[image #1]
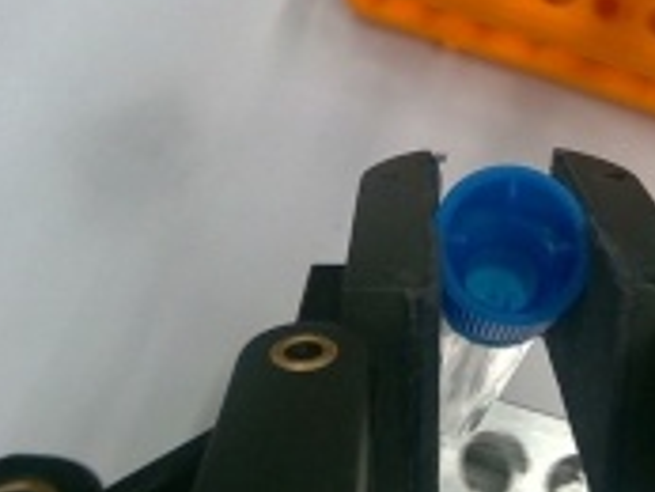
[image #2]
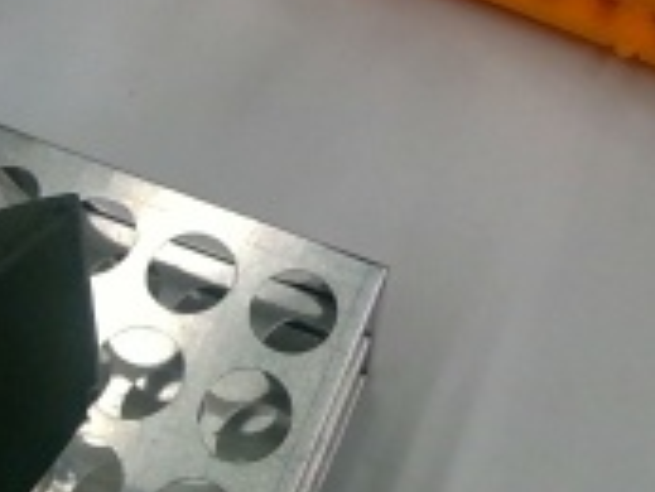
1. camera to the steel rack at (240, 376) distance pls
About 0.172 metres
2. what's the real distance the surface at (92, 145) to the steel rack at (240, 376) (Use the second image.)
About 0.136 metres
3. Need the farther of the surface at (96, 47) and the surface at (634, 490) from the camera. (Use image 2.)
The surface at (96, 47)
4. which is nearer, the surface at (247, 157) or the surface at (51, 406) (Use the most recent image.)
The surface at (51, 406)
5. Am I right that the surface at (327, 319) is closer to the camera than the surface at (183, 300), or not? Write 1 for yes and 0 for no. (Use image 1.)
1
